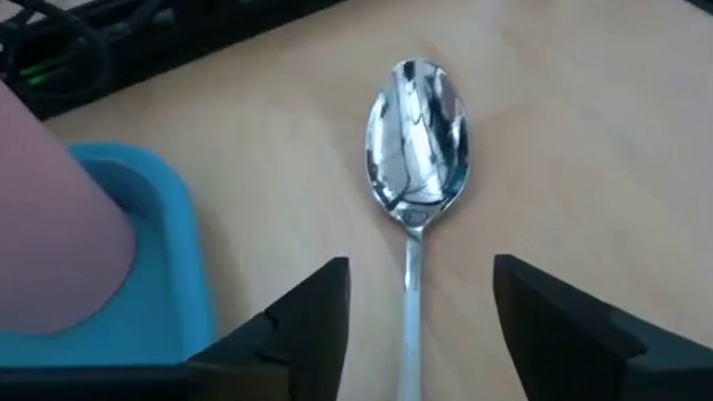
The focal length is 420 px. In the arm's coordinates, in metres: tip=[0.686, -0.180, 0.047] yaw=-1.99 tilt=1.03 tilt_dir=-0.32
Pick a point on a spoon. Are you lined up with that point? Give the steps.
Spoon: at (416, 152)
Where the gripper would land, going straight down: (426, 316)
Gap right in the picture ≈ 0.002 m
Gap up in the picture ≈ 0.055 m
Picture right, in the arm's axes = (cos(yaw), sin(yaw)) = (cos(-1.99), sin(-1.99)) = (-0.407, -0.913)
Picture up, in the arm's axes = (-sin(yaw), cos(yaw)) = (0.913, -0.407)
Move = gap right * picture right + gap up * picture up = 0.002 * (-0.407, -0.913) + 0.055 * (0.913, -0.407) = (0.049, -0.024) m
New position = tip + move = (0.686, -0.180) + (0.049, -0.024) = (0.735, -0.204) m
Distance to move = sqrt(0.049^2 + (-0.024)^2) = 0.055 m
Lined up (within 0.02 m)? 0.055 >= 0.02, so no
